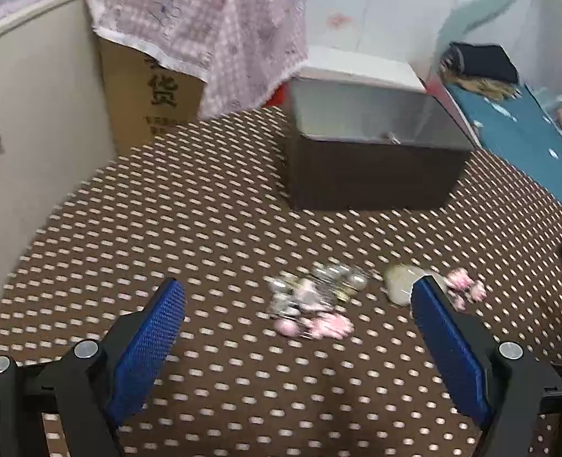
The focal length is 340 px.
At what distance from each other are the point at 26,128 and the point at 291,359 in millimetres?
830

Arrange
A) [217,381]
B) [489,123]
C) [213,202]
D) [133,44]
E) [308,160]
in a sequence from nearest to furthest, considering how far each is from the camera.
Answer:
1. [217,381]
2. [308,160]
3. [213,202]
4. [133,44]
5. [489,123]

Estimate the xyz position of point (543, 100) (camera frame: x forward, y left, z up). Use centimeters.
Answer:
(125.3, -132.7, 61.2)

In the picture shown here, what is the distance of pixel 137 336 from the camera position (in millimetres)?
81

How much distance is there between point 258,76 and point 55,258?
0.897 metres

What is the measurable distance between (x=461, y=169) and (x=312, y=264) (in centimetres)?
14.3

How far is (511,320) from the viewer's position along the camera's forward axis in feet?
0.678

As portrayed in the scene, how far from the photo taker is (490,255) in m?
0.250

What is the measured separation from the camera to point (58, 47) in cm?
65.0

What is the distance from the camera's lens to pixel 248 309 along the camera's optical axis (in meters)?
0.207

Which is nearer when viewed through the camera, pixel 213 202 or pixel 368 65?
pixel 213 202

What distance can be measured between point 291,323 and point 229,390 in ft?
0.180

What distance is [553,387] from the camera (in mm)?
53

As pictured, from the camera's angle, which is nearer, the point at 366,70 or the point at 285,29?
the point at 285,29

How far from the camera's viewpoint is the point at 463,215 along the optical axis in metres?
0.279

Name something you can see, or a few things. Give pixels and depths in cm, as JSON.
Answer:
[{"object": "dark open box", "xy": [372, 159], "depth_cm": 23.0}, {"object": "scattered jewelry", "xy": [317, 296], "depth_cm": 21.0}]

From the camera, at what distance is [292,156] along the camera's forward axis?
248 mm

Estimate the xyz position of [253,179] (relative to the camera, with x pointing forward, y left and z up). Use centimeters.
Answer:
(28.7, 2.4, 4.2)
